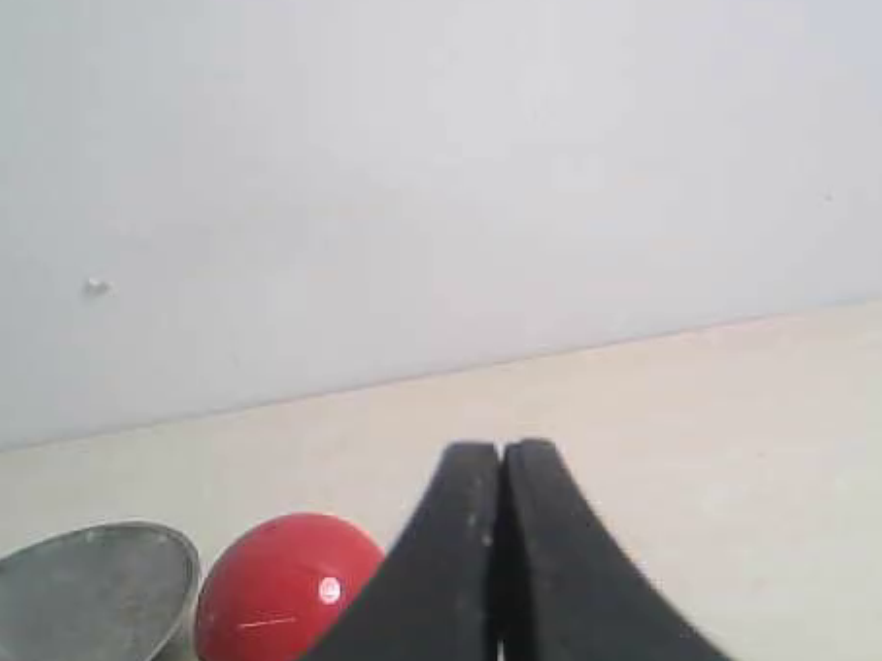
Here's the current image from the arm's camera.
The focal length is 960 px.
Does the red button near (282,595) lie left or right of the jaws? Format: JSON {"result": "left"}
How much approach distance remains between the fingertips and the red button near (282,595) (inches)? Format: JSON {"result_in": 9.1}
